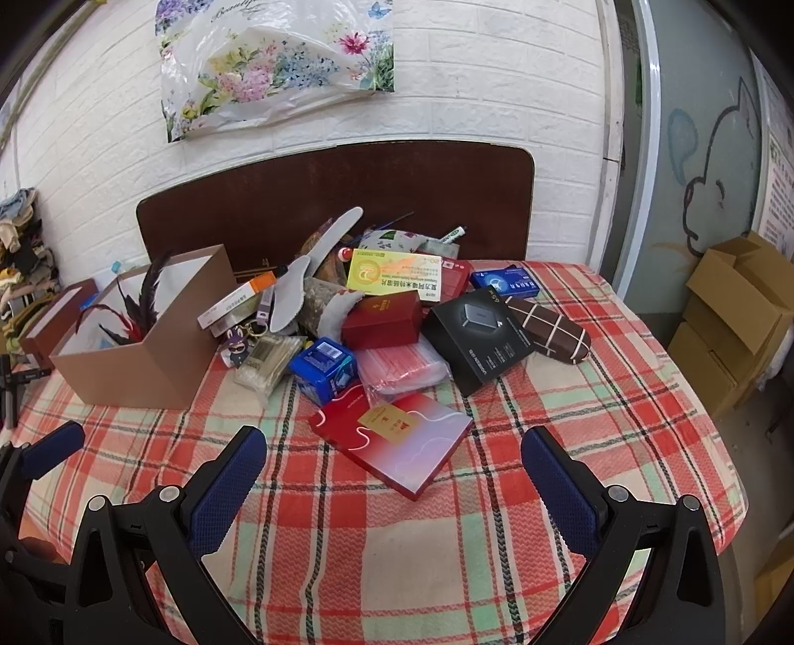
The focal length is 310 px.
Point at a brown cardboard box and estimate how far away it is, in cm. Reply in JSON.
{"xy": [161, 370], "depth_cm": 28.2}
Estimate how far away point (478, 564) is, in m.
0.182
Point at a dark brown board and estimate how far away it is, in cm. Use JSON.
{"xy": [260, 209], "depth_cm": 50.9}
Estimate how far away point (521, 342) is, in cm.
33.5
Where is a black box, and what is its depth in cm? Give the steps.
Pixel: (472, 330)
Edge pixels: (452, 300), (500, 374)
Apparent span = √((500 - 452)² + (374 - 300)²) = 88 px
Physical span ≈ 9.7 cm
Depth = focal length · physical span / apparent span = 310 · 9.7 / 88 = 34.2 cm
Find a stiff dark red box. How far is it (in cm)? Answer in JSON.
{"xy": [381, 321], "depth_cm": 32.4}
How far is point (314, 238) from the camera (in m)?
0.498
